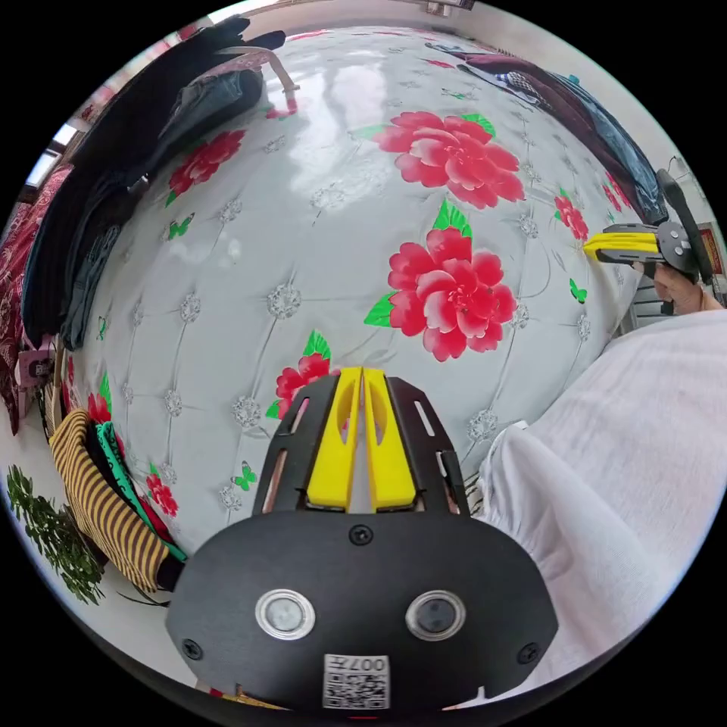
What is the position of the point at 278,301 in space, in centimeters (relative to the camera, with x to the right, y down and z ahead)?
(-9.2, -7.1, 20.8)

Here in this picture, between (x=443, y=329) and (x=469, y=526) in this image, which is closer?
(x=469, y=526)

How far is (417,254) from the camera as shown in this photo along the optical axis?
8.02 inches

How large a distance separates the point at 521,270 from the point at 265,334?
0.308 meters

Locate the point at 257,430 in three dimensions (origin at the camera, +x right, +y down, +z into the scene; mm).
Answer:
(-122, 69, 218)

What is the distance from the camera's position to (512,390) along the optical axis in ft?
0.692

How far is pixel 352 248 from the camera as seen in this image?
0.203 meters

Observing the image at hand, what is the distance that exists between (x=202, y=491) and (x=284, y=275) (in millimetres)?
317

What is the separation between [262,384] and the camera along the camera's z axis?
0.215 meters

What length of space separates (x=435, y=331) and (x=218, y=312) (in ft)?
0.802

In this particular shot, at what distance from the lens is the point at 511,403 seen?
8.34 inches

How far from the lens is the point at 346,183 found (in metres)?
0.195

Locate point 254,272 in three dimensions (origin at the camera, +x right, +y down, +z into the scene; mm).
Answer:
(-125, -108, 205)

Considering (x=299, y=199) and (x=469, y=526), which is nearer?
(x=469, y=526)

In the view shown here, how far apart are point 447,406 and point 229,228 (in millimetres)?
337

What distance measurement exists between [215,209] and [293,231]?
0.465 ft

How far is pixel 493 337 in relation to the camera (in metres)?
0.209

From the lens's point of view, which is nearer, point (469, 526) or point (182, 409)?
point (469, 526)

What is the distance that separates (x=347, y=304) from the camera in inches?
8.22

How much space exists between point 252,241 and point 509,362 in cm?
32.7

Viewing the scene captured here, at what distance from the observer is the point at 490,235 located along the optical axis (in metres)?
0.200
